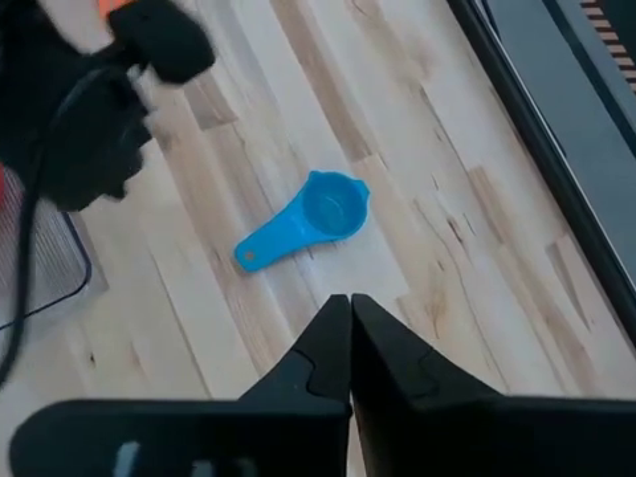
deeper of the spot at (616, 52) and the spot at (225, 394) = spot at (616, 52)
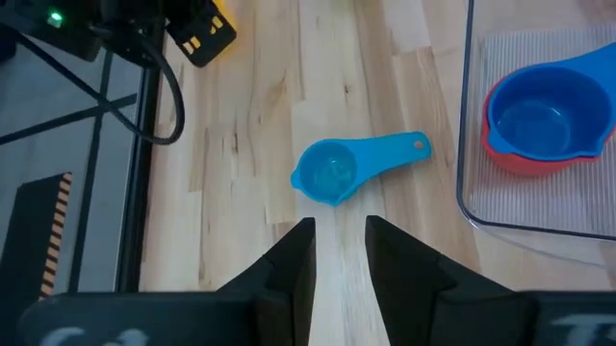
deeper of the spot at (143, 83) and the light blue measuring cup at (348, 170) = spot at (143, 83)
